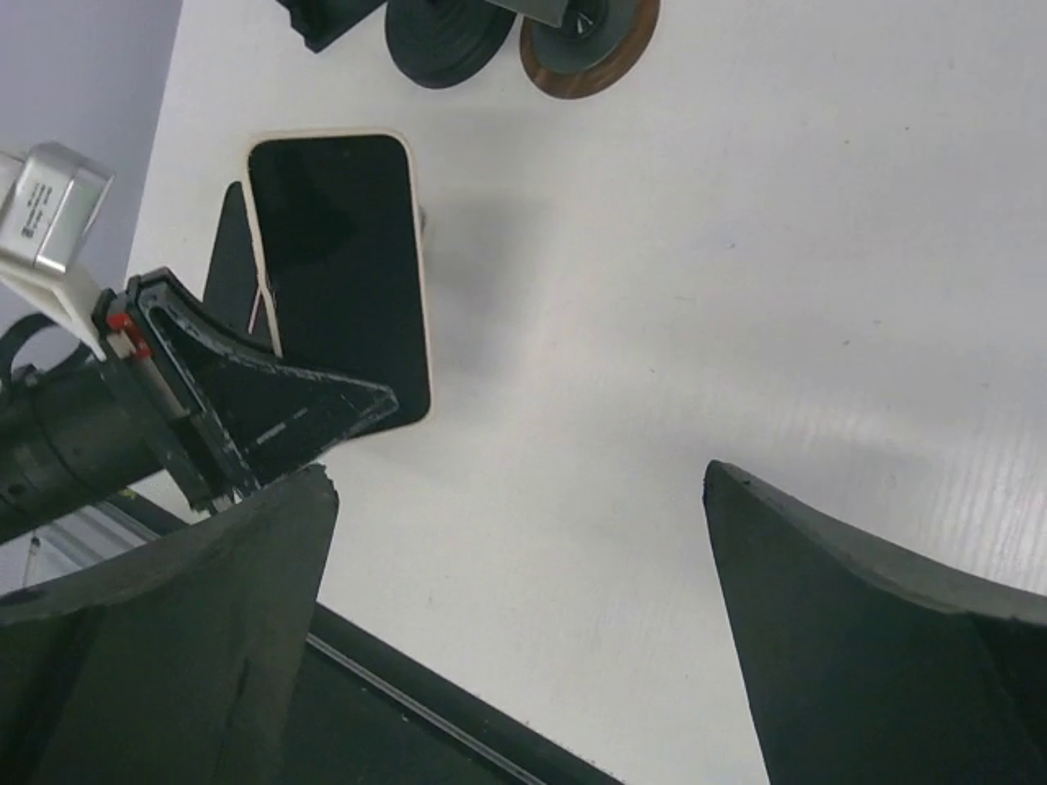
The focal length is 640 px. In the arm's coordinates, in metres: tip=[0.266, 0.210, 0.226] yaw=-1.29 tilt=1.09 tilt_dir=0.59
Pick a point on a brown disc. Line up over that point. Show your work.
Brown disc: at (561, 85)
Going straight down, the gripper lands at: (732, 476)
Offset right in the image ≈ -0.090 m
Offset up in the image ≈ 0.243 m
Image right, in the arm's axes = (cos(yaw), sin(yaw)) = (cos(-1.29), sin(-1.29)) = (0.277, -0.961)
Image up, in the arm's axes = (-sin(yaw), cos(yaw)) = (0.961, 0.277)
Move = offset right × image right + offset up × image up = -0.090 × (0.277, -0.961) + 0.243 × (0.961, 0.277) = (0.209, 0.154) m
New position = tip + move = (0.266, 0.210) + (0.209, 0.154) = (0.475, 0.364) m
Distance to move = √(0.209² + 0.154²) = 0.260 m
Lined up before moving (within 0.02 m)? 0.260 ≥ 0.02, so no
